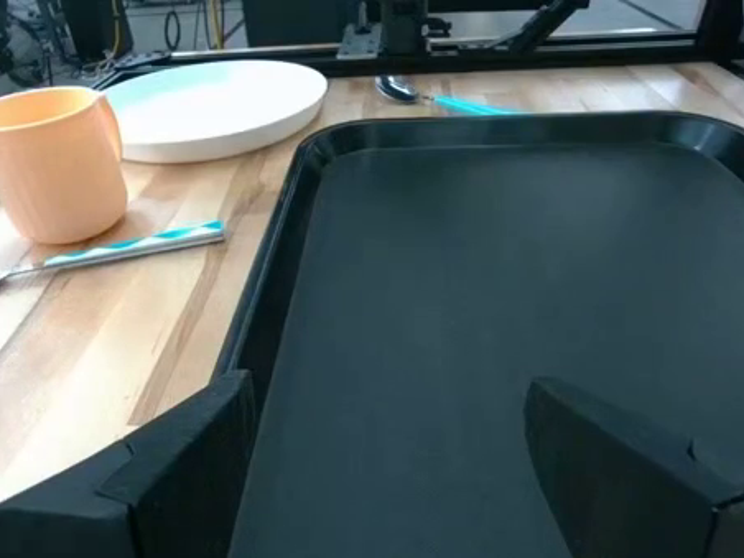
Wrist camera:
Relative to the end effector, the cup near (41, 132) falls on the left.
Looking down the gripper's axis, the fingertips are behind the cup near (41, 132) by 10 inches.
